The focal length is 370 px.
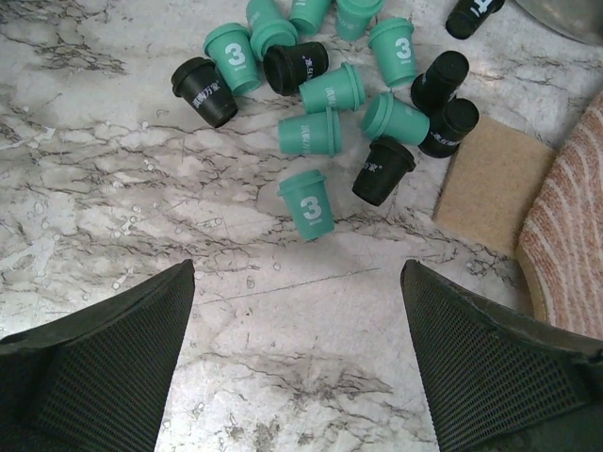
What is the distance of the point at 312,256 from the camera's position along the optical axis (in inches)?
10.68

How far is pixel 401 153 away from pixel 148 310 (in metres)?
0.201

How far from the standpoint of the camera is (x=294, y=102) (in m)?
0.291

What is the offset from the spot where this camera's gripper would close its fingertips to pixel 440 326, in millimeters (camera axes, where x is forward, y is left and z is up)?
(-41, -46, -11)

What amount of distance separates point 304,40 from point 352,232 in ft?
0.533

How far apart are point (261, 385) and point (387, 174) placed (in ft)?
0.556

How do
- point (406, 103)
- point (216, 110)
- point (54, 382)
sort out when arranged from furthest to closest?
point (406, 103)
point (216, 110)
point (54, 382)

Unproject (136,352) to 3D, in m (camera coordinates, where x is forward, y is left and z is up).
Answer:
(0.097, 0.044, -0.033)

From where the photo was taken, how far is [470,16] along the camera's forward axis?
0.958ft

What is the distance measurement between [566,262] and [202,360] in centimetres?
26.1

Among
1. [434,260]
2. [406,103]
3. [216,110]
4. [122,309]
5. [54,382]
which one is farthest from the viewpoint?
[406,103]

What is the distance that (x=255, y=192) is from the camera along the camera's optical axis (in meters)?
0.275

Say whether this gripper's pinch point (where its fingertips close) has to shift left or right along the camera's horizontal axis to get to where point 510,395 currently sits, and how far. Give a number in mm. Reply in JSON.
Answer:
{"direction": "right", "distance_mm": 47}

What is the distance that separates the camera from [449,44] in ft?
1.029

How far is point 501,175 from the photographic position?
0.941 ft

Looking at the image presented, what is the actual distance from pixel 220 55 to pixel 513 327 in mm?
255

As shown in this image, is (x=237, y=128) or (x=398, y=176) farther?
(x=237, y=128)

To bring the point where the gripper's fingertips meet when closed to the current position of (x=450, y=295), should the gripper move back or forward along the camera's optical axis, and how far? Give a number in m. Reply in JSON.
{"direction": "back", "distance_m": 0.044}

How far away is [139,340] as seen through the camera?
9.8 centimetres

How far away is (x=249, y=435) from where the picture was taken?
0.246 m

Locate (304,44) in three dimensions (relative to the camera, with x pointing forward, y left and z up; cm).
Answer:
(27.3, -0.1, 13.6)

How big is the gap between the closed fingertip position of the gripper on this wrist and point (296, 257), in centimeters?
12.1

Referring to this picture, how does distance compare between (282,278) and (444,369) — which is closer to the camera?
(444,369)

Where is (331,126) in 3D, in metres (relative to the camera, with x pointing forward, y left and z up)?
(0.252, -0.019, 0.069)

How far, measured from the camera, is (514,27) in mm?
323

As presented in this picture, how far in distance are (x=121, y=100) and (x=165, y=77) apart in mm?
37
